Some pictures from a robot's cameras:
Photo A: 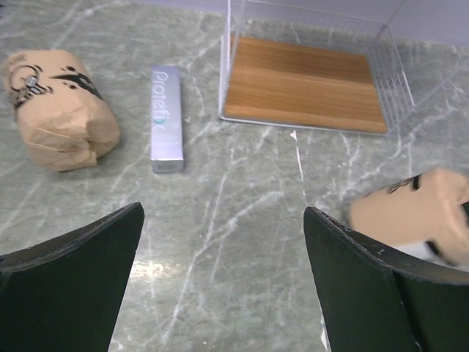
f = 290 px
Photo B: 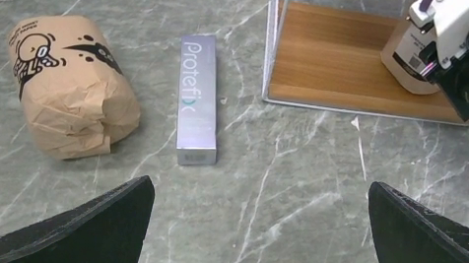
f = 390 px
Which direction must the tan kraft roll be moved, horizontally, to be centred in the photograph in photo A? right
